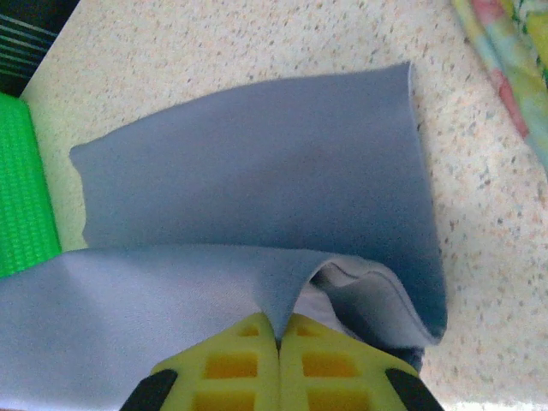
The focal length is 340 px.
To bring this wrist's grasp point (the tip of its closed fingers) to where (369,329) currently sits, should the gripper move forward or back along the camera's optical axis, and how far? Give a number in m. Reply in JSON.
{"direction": "forward", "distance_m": 0.088}

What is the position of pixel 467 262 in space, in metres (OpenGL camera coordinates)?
(0.102, -0.028, -0.176)

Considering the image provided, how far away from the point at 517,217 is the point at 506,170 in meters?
0.02

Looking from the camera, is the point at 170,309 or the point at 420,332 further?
the point at 420,332

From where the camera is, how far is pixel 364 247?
200 millimetres

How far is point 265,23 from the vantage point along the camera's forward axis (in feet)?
0.79

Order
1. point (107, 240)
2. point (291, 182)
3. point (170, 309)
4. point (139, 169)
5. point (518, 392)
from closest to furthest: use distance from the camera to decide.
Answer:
point (170, 309) → point (518, 392) → point (291, 182) → point (139, 169) → point (107, 240)

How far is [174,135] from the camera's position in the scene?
30.1 centimetres

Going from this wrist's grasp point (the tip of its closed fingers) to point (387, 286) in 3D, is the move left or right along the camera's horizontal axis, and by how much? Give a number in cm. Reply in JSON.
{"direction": "right", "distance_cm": 4.9}

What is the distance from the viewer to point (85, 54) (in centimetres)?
39.4

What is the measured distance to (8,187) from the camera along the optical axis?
1.417ft

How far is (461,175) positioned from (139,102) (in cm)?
30.0

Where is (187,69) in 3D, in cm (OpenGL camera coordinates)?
(-7.7, 12.2, -29.3)

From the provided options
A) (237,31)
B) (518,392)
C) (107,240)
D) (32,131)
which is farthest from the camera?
(32,131)

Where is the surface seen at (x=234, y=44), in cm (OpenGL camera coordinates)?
(-3.2, 12.7, -25.9)

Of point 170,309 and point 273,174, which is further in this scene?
point 273,174

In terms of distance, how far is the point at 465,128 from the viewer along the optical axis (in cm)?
17.2

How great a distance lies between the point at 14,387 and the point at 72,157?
334mm

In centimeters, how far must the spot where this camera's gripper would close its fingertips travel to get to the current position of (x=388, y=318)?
9.8

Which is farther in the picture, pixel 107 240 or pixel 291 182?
pixel 107 240

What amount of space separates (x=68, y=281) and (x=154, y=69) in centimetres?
22.2

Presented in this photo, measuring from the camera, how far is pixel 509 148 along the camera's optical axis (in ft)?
0.53

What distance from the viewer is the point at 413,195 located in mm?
185

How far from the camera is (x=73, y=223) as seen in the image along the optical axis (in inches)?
17.53

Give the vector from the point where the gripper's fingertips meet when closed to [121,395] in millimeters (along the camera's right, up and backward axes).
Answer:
(-73, -52, -61)

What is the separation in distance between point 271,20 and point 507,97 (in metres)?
0.16

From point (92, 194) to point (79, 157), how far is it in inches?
2.17
